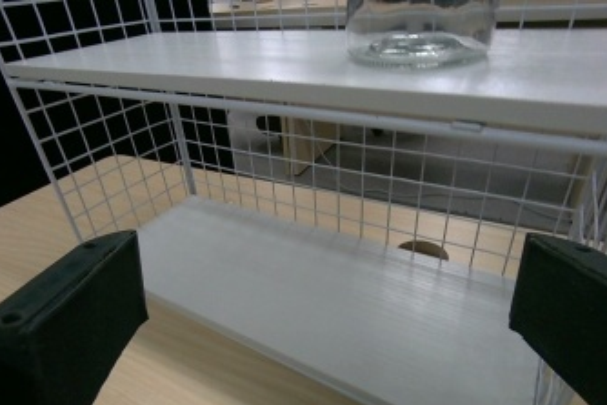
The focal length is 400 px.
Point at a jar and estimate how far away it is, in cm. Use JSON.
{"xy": [418, 33], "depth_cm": 16.2}
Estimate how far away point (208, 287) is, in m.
0.342
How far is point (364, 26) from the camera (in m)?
0.172
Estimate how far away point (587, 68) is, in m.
0.153
